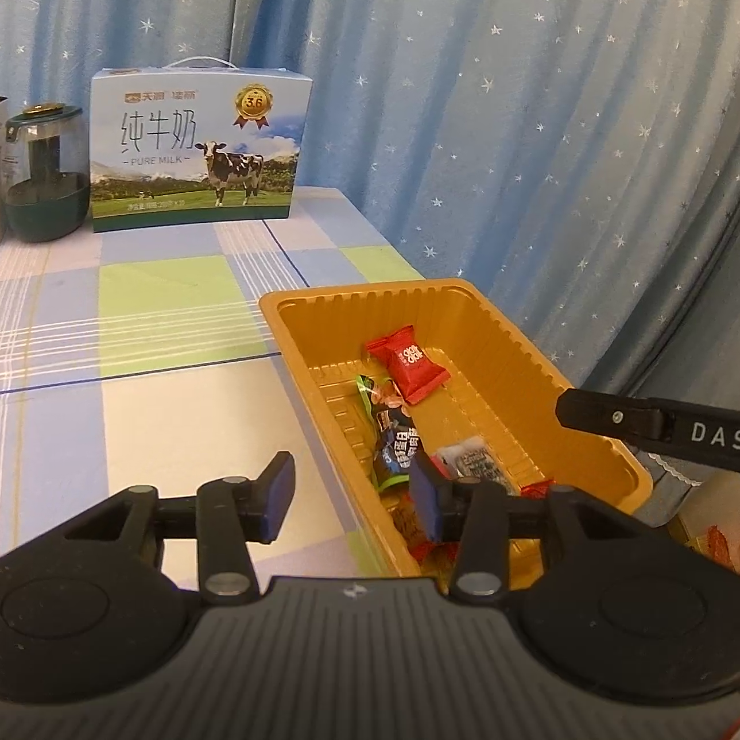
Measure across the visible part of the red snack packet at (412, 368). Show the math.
True size ≈ 6.4 cm
Edge pixels: (387, 336), (431, 393)
Size in pixels = √((431 − 387)² + (393 − 336)²) = 72 px
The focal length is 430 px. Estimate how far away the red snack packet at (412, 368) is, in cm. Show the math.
Distance from the camera = focal length × true size / size in pixels = 430 × 6.4 / 72 = 38.2 cm
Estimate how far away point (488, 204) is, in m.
0.806
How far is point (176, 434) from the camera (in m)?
0.287
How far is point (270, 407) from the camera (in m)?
0.328
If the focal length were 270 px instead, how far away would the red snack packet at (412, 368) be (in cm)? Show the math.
Distance from the camera = focal length × true size / size in pixels = 270 × 6.4 / 72 = 24.0 cm
